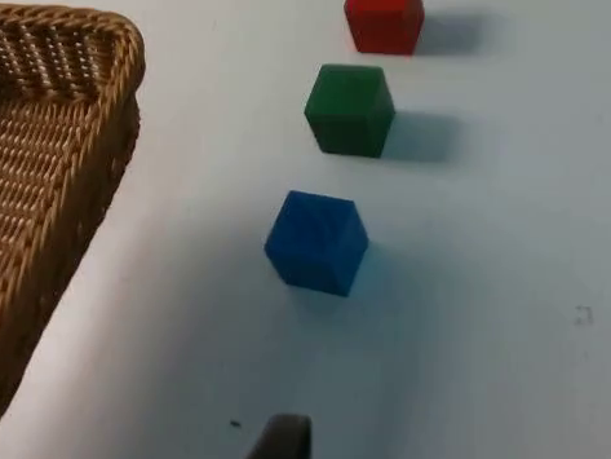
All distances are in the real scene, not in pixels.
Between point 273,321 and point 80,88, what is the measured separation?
197 mm

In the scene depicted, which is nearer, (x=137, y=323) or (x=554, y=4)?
(x=137, y=323)

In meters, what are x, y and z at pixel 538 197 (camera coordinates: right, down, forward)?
(0.162, -0.023, 0.544)

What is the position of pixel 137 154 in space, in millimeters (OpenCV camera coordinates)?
(-142, -63, 678)

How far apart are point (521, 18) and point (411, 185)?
18.0 cm

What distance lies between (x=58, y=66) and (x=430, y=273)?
10.71 inches

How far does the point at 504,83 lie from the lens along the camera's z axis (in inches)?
23.99

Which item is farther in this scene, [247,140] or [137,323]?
[247,140]

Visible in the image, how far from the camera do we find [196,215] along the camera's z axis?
0.622 metres

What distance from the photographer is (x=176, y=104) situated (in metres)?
0.699

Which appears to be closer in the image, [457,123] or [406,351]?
[406,351]

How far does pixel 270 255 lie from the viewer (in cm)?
52.6

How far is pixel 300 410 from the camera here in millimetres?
506

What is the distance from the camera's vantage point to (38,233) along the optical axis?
399 millimetres

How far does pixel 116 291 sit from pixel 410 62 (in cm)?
29.7

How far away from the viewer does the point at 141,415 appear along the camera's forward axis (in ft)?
1.767

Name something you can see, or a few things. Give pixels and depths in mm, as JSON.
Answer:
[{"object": "blue cube", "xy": [314, 242], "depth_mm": 514}]

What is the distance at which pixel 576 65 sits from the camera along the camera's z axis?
600 millimetres
